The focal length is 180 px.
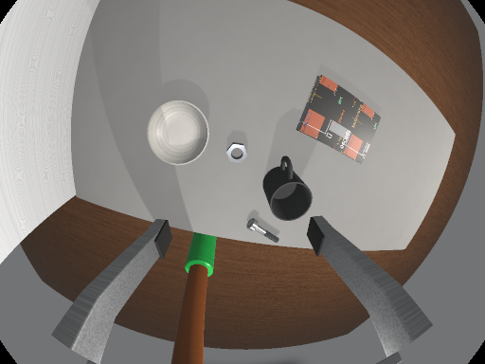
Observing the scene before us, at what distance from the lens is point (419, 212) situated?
51.7 cm

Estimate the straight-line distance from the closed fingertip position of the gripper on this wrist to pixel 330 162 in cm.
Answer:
36.4

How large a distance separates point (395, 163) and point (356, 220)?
22.4 centimetres

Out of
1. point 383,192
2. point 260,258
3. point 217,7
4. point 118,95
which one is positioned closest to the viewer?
point 217,7

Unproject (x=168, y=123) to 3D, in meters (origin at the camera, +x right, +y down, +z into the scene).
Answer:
(-0.159, -0.125, 0.350)

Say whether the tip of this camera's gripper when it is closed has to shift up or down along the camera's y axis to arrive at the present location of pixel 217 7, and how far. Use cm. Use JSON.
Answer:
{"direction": "up", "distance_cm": 41.1}

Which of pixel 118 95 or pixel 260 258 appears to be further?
pixel 260 258

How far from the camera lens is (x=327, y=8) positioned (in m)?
0.778

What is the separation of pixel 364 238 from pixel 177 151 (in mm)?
665

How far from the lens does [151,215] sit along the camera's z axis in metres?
0.440

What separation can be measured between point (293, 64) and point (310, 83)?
57mm

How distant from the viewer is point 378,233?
52.7 cm

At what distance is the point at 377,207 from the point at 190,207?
58.2cm

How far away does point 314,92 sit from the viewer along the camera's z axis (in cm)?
33.1

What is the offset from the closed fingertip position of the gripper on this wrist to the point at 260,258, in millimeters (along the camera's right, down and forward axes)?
(176, 684, 1461)

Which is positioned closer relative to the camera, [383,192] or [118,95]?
[118,95]

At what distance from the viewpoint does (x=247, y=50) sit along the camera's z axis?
303mm

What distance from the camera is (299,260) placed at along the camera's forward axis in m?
1.648

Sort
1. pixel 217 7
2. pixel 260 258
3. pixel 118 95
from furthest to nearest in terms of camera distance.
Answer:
1. pixel 260 258
2. pixel 118 95
3. pixel 217 7

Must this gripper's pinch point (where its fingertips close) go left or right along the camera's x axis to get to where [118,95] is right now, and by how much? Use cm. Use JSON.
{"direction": "left", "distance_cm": 28.4}

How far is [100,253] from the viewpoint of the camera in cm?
153.9

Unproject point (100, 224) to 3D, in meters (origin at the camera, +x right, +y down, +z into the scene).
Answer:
(-1.429, 0.422, 1.376)

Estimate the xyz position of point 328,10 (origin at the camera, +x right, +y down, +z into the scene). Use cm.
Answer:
(63.8, -125.9, 78.4)

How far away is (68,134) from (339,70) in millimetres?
752

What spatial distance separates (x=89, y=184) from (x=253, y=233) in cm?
50.2

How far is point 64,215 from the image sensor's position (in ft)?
4.353
